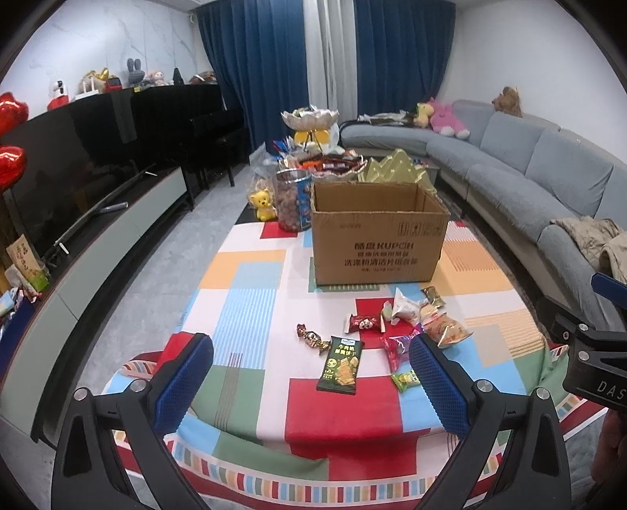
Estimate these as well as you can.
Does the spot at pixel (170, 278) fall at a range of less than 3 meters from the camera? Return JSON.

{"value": true}

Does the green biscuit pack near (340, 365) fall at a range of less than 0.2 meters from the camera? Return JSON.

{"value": false}

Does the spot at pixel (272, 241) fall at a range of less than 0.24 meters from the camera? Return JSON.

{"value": false}

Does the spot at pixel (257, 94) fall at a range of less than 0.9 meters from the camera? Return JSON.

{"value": false}

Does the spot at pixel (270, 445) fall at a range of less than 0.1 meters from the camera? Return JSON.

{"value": false}

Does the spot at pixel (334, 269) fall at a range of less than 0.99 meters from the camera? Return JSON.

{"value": true}

